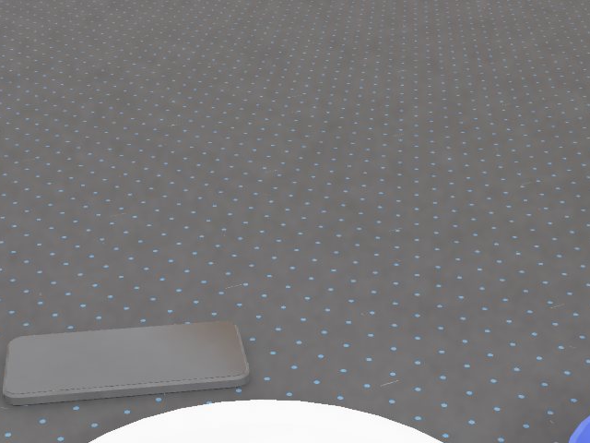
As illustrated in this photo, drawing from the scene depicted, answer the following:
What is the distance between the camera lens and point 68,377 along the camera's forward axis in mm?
641

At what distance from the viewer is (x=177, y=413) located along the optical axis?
58.9 centimetres

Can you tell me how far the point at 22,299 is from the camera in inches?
29.42

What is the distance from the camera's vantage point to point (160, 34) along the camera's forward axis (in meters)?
1.419

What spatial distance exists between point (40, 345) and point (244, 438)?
0.168m

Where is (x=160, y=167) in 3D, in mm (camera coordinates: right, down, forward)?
(-122, -49, 980)

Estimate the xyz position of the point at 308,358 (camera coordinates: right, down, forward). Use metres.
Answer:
(0.008, 0.086, 0.682)

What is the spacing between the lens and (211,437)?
580 mm

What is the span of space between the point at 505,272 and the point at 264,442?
0.942 feet

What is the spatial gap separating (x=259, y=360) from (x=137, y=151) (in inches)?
15.43

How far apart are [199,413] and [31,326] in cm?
17.7

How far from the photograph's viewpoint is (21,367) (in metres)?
0.651

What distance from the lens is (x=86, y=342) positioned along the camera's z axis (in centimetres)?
67.9

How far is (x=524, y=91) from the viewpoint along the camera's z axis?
1.203 meters

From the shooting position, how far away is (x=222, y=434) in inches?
22.93

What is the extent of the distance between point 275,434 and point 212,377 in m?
0.075

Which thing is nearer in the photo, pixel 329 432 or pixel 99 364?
pixel 329 432

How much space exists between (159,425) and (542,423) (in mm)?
218

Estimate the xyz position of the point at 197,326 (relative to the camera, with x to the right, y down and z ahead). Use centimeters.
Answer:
(-6.3, 6.8, 70.0)
